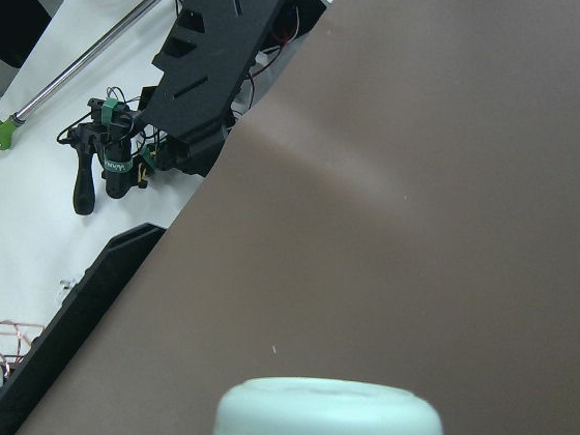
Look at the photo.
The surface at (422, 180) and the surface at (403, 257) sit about 7 centimetres from each other.
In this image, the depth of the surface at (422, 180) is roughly 45 centimetres.
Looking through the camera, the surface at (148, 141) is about 73 centimetres away.
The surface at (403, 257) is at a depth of 44 centimetres.
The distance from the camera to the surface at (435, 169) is 45 centimetres.
